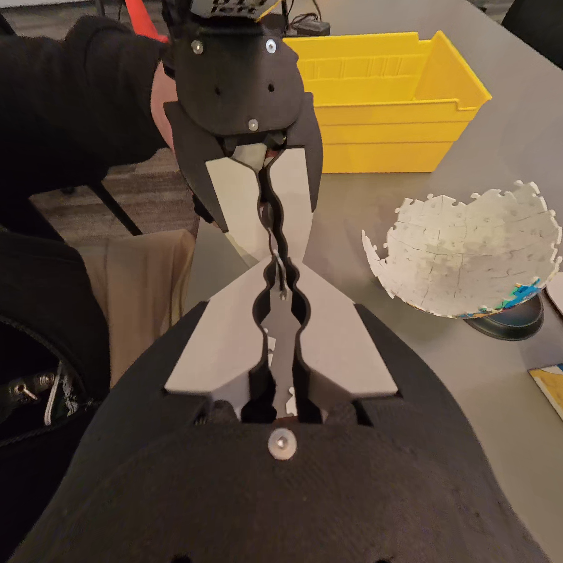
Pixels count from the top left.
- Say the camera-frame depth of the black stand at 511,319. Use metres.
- 0.233 m
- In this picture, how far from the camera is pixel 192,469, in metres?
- 0.046 m
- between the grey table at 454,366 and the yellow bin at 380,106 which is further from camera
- the yellow bin
